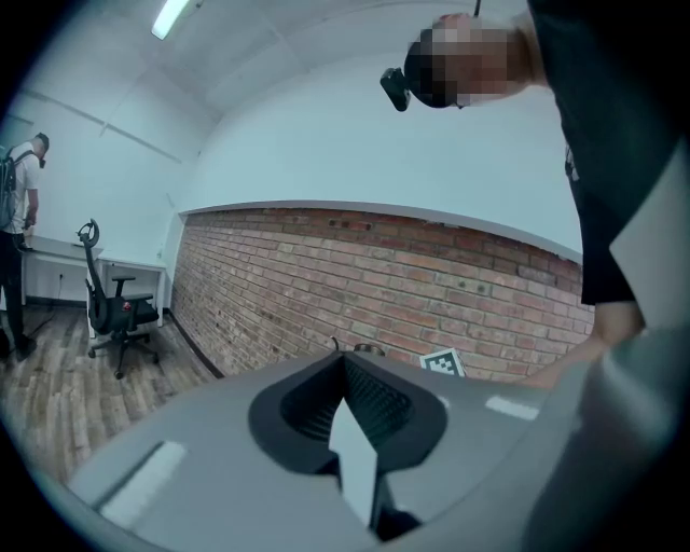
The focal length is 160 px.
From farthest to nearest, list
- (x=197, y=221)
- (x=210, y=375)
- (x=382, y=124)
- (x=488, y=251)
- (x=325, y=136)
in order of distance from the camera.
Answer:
(x=197, y=221), (x=210, y=375), (x=325, y=136), (x=382, y=124), (x=488, y=251)

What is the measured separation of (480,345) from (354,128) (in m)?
1.145

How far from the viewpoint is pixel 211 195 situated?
3.605 feet

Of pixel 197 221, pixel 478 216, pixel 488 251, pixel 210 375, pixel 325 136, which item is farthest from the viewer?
pixel 197 221

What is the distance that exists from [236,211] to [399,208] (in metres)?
1.222

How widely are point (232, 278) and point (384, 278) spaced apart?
1034 millimetres

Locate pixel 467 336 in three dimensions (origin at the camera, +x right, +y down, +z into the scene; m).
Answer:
(0.493, 0.247, 0.536)

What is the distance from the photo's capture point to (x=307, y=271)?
81.9cm

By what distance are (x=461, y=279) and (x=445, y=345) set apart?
27.2 cm

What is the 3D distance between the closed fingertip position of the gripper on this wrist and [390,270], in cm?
60.5

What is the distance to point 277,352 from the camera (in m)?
0.835

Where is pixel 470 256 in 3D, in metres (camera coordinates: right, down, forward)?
(0.517, -0.077, 0.565)

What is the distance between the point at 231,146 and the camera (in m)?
1.138

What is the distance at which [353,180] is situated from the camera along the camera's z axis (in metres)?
0.630

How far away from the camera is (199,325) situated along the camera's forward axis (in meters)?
1.185

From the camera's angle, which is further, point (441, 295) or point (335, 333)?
point (335, 333)

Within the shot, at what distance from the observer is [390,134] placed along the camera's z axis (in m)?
0.590

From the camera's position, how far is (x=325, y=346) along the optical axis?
0.740 metres

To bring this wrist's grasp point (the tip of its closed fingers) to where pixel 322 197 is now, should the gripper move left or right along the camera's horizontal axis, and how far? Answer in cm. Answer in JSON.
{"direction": "left", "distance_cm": 9.8}

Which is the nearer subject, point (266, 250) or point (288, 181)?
point (288, 181)

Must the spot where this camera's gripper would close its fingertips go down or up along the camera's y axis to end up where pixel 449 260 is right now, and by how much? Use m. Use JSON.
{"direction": "up", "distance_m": 0.113}

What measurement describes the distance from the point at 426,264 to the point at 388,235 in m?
0.205

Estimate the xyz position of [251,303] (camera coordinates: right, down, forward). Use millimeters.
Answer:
(-575, 180, 941)

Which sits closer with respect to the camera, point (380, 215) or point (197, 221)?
point (380, 215)

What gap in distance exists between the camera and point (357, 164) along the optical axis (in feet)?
2.072

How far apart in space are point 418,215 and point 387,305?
0.387m

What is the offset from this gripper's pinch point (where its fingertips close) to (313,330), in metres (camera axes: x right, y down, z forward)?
(-0.156, 0.220, 0.662)
